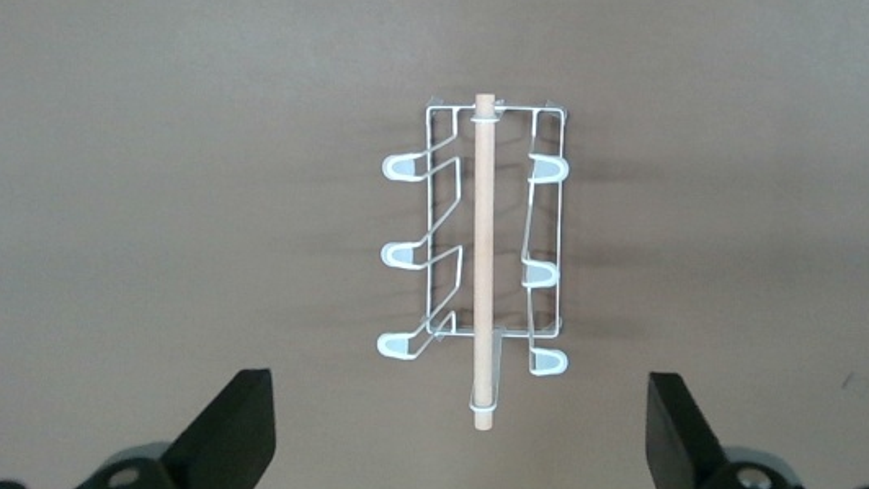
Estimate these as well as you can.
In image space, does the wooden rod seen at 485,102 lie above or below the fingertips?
above

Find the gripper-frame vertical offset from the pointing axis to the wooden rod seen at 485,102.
up: 0.085 meters

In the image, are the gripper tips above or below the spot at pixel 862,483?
above

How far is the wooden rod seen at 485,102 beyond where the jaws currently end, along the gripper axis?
~0.286 meters

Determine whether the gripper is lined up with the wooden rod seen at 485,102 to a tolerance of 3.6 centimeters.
no

